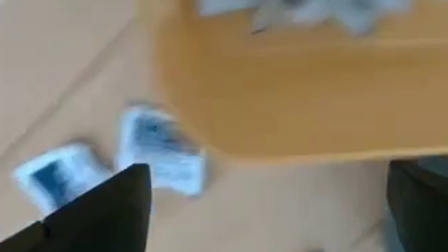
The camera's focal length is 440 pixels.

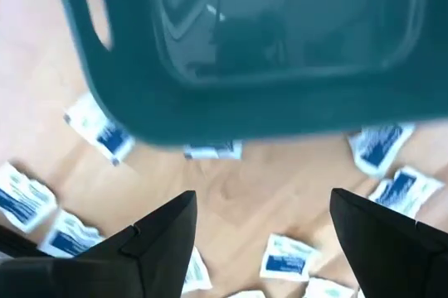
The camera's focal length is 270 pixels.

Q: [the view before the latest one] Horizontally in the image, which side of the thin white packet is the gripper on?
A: right
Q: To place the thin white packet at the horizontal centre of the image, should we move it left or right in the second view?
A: left
